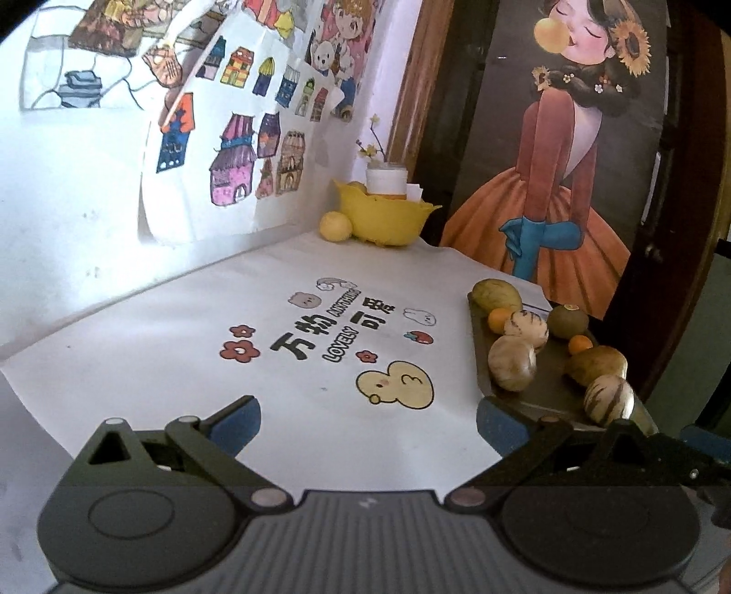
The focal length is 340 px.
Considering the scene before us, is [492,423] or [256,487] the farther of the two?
[492,423]

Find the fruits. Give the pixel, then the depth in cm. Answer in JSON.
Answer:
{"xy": [512, 363], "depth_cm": 26.3}

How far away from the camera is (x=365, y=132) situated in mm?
693

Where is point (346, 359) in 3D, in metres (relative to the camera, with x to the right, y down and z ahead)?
(-0.018, 0.035, 0.277)

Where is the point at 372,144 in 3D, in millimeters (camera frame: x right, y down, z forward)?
(9, -379, 679)

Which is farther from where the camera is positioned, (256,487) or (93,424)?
(93,424)

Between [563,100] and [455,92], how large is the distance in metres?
0.33

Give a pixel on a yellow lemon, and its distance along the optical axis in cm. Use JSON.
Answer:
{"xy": [335, 225], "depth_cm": 58.6}

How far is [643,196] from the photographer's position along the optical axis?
735mm

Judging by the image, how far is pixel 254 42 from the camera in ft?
0.88

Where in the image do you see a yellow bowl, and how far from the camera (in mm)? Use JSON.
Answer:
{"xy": [384, 217], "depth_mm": 600}

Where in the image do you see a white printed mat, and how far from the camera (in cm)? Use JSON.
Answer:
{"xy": [274, 347], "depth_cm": 26.7}

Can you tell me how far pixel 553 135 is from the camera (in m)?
0.77

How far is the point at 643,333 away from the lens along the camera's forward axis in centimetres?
80.0

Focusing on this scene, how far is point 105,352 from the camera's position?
7.54 inches

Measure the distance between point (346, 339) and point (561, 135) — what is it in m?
0.91

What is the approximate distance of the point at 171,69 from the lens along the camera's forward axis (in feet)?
0.66

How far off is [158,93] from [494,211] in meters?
0.90

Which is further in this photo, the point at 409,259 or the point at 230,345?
the point at 409,259

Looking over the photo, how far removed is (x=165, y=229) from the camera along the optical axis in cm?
27.1

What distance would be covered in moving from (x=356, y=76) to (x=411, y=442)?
669mm
